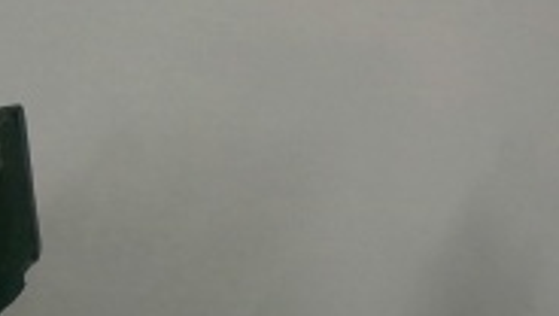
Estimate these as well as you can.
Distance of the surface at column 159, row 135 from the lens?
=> 17 centimeters
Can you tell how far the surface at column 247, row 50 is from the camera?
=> 19 centimeters
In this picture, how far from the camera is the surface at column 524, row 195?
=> 17 centimeters
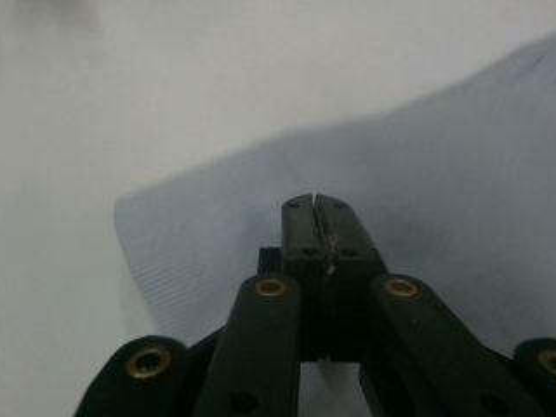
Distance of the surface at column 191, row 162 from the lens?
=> 17 centimeters
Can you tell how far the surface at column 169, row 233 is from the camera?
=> 15 centimeters
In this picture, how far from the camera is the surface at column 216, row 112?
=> 19 centimeters
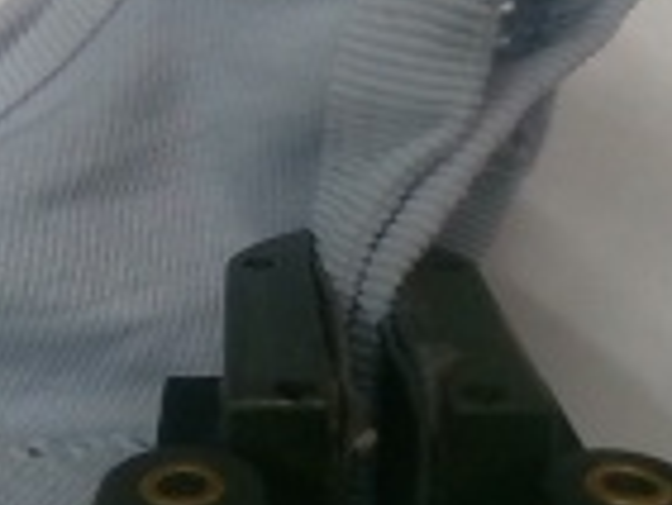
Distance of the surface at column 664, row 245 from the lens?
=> 15 centimeters
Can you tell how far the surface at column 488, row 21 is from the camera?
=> 10 centimeters
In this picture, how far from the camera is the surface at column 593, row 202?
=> 15 centimeters
